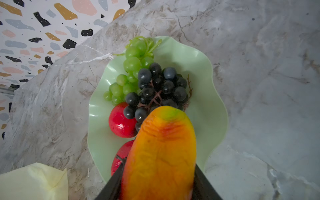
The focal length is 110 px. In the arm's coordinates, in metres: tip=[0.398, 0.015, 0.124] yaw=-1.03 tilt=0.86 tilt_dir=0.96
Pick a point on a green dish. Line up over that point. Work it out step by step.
Green dish: pixel (207, 103)
Where the gripper would land: (158, 163)
Offset right in the picture ≈ 0.043 m
Offset up in the picture ≈ 0.057 m
Picture right, in the arm's axes = (cos(yaw), sin(yaw)) = (cos(-1.03), sin(-1.03)) = (0.515, -0.857)
Picture up, in the arm's axes = (-sin(yaw), cos(yaw)) = (0.857, 0.515)
Move = offset right × picture right + offset up × picture up = 0.043 × (0.515, -0.857) + 0.057 × (0.857, 0.515) = (0.071, -0.007) m
New position = tip + move = (0.398, 0.015) + (0.071, -0.007) = (0.469, 0.008) m
Length of the move = √(0.071² + (-0.007)²) = 0.071 m
Lined up before the move (within 0.02 m)? 0.071 ≥ 0.02, so no
